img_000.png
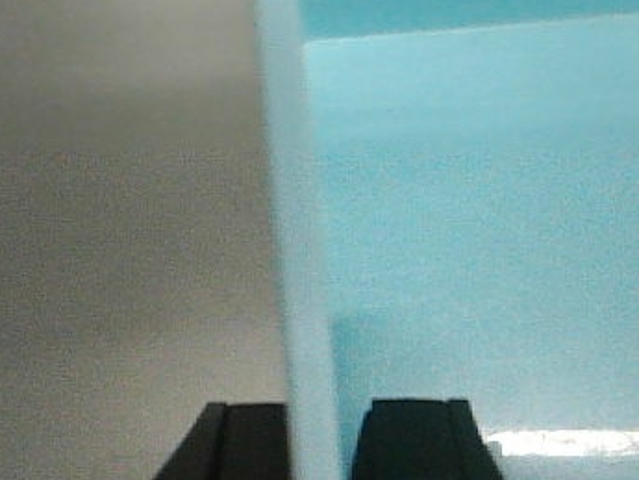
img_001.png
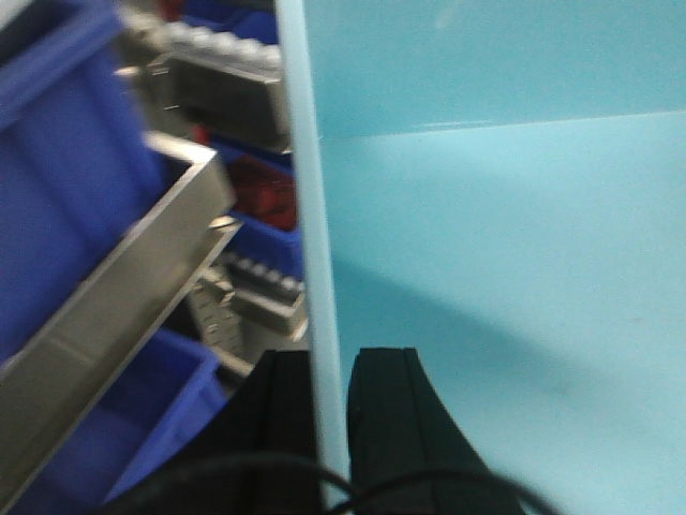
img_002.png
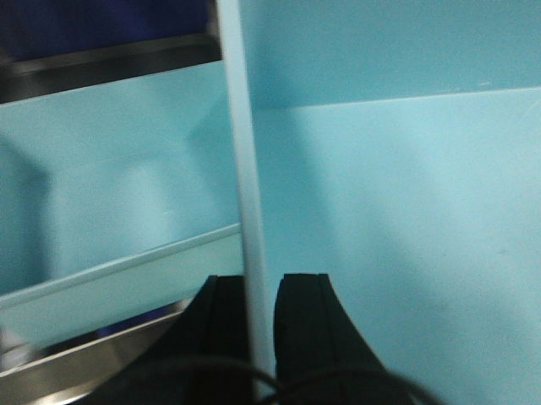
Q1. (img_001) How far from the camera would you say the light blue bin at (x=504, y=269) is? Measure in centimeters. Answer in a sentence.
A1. The camera is 20.6 centimeters from the light blue bin at (x=504, y=269).

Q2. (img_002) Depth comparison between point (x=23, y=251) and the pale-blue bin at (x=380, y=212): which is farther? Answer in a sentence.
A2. Point (x=23, y=251) sits farther back.

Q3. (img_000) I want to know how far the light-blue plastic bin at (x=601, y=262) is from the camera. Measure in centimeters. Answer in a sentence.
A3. Its depth is about 18.8 centimeters.

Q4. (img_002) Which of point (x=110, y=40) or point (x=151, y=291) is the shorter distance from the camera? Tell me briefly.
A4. Point (x=151, y=291), it seems.

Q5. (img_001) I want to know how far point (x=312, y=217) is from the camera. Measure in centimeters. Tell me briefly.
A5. 11.1 centimeters or so.

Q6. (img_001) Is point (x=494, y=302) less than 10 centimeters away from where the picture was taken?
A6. No

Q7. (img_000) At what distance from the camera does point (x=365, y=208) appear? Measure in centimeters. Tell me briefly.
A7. 19.1 centimeters.

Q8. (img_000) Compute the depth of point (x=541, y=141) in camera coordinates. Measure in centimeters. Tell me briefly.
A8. Estimated at 19.3 centimeters.

